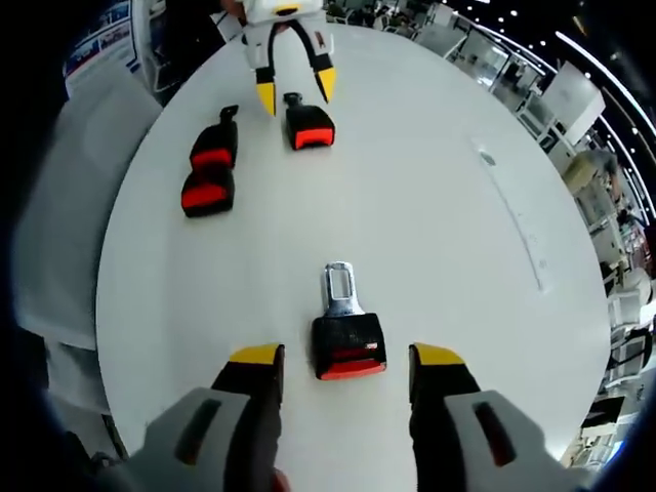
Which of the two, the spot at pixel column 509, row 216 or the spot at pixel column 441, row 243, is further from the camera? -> spot at pixel column 509, row 216
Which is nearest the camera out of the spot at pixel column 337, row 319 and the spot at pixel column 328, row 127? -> spot at pixel column 337, row 319
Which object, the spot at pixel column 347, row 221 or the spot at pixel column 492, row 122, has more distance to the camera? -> spot at pixel column 492, row 122
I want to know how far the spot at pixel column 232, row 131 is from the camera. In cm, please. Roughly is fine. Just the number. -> 20
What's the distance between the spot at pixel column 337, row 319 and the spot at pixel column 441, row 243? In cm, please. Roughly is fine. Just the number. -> 14
